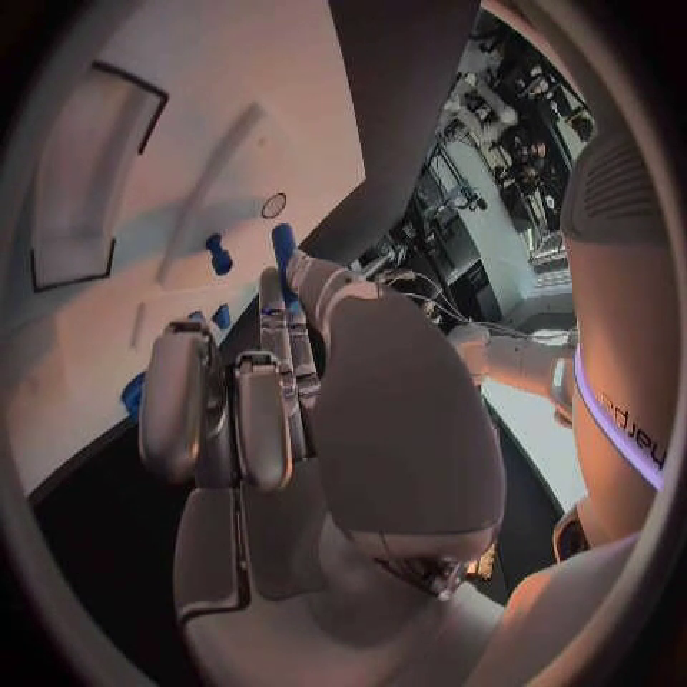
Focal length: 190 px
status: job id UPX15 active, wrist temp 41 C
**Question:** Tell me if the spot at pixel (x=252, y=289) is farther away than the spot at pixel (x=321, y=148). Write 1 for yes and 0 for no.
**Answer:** 1

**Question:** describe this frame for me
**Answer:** A wrist-camera view of a grey robot hand over a pale work surface with black corner marks, with robot arm parts and a cluttered lab in the background.

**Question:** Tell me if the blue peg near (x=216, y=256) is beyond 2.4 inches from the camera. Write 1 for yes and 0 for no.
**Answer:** 1

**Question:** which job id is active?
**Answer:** UPX15

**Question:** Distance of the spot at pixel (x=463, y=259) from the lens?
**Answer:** 49.2 inches

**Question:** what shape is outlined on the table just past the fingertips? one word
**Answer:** Circle

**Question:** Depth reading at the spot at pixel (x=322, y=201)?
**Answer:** 7.1 inches

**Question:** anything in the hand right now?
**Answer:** Yes, a blue cylindrical object is pinched at the fingertips.

